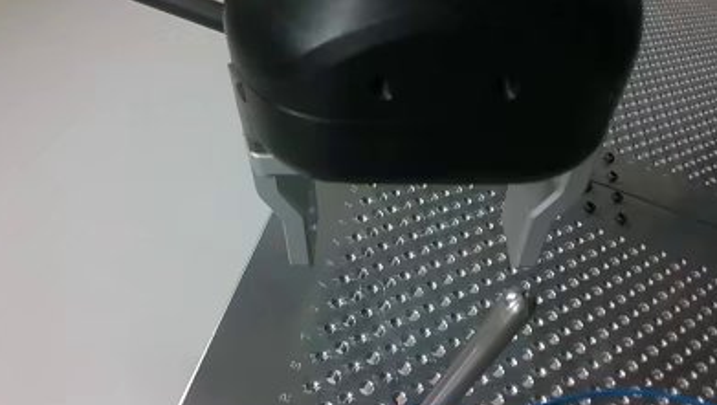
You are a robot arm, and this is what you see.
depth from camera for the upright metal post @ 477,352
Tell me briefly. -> Approximately 0.201 m.
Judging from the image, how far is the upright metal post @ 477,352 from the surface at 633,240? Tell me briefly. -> Somewhere around 0.341 m.
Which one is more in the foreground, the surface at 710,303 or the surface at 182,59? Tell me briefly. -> Closer: the surface at 710,303
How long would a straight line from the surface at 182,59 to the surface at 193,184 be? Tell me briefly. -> 0.171 m
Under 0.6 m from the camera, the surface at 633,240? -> Yes
